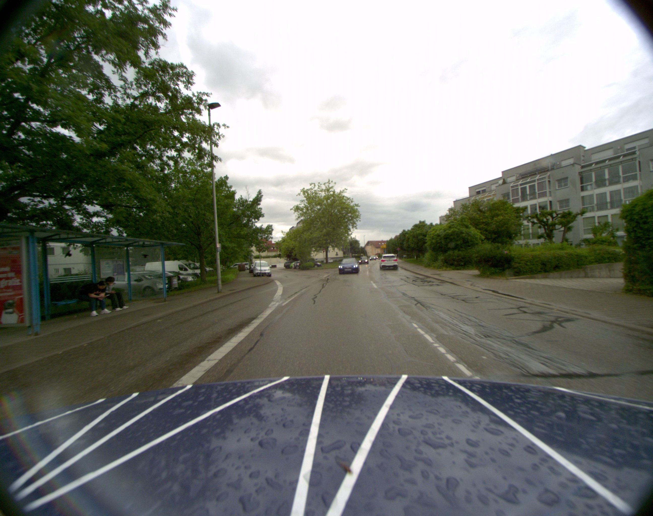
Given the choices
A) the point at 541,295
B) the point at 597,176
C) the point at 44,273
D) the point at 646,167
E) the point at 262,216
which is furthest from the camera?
the point at 597,176

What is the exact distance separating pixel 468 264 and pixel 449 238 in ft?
9.32

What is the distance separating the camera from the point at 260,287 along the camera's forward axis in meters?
14.0

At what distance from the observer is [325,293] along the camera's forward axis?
1087 centimetres

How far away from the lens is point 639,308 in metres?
5.56

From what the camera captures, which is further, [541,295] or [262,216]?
[262,216]

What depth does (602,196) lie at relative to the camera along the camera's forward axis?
27.5 metres

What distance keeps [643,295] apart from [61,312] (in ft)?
55.8

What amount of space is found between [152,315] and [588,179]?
148 feet

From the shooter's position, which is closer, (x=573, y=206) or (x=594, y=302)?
(x=594, y=302)

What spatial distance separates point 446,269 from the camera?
58.4 ft

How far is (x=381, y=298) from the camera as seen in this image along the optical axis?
8.96 meters

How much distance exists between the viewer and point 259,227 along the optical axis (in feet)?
58.1

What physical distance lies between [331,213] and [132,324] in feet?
142

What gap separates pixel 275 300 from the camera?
921 cm

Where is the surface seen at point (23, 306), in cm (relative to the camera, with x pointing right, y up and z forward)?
(-669, -101, 504)

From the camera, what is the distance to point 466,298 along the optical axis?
830 centimetres

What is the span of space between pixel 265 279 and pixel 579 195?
39194mm

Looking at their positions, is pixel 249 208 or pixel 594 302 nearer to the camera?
pixel 594 302

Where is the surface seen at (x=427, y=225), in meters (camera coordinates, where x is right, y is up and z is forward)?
(11.85, 4.16, 27.16)

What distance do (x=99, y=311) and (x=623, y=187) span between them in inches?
1801

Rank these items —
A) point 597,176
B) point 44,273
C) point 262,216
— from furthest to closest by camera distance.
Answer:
point 597,176, point 262,216, point 44,273

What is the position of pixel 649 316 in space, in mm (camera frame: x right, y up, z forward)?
(7096, -1226, 5066)
